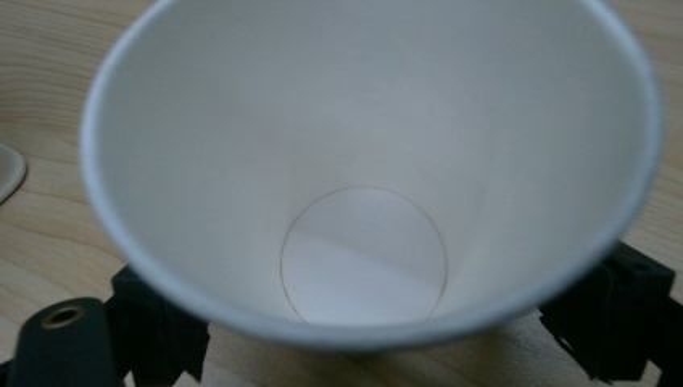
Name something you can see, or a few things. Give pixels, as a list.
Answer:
- cup [371, 170]

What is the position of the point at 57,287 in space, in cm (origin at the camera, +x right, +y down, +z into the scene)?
(-9.6, 3.2, 11.7)

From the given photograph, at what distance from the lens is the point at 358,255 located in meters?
0.112

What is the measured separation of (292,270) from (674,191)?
0.135m

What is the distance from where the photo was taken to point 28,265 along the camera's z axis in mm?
122

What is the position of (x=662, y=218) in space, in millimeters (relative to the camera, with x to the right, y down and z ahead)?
(109, 9, 117)

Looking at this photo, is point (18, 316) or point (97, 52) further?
point (97, 52)

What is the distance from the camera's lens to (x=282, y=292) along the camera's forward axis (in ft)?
0.343

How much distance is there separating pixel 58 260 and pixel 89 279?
16 millimetres

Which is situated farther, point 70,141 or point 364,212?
point 70,141

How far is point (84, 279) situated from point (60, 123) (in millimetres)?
84

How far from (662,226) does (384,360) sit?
0.104 meters

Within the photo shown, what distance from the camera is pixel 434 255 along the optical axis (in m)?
0.111

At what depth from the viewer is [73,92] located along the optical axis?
0.169 meters

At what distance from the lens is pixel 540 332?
0.098m

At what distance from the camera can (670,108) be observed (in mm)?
138

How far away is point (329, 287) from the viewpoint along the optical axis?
10.8cm

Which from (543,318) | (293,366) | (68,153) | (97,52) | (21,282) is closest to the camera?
(543,318)
